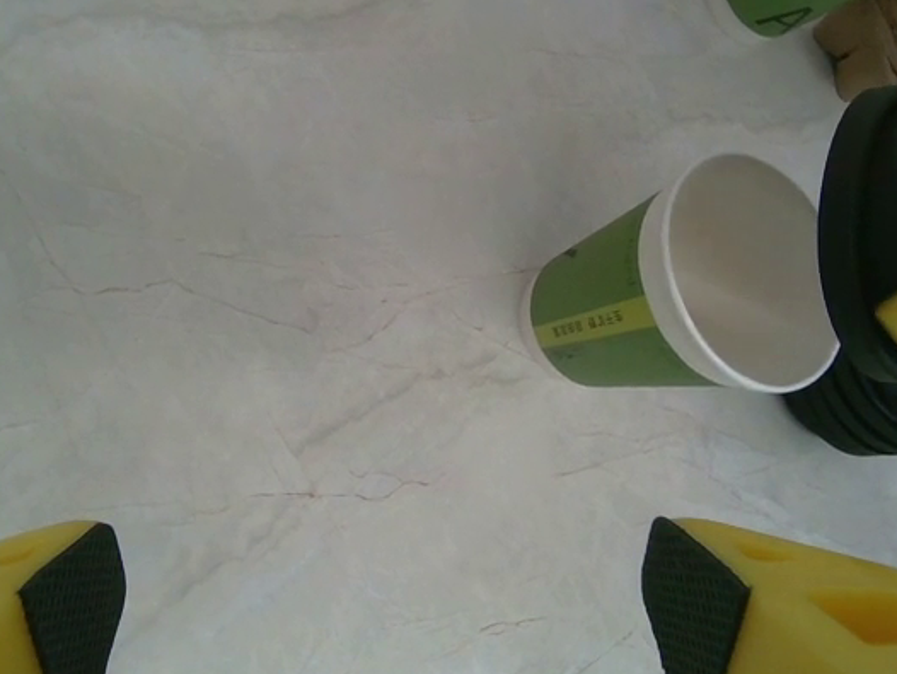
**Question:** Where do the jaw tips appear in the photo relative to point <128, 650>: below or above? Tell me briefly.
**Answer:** The jaw tips appear above point <128, 650> in the photo.

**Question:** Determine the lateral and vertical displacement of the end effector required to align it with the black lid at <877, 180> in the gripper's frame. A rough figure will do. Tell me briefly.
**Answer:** Approximately 13 cm right and 2 cm up.

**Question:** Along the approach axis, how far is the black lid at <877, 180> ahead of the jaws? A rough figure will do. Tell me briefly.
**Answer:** Around 11 cm forward.

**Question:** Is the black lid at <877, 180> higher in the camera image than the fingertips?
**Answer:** Yes.

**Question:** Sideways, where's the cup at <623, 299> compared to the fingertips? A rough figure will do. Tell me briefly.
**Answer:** Something like 9 cm right.

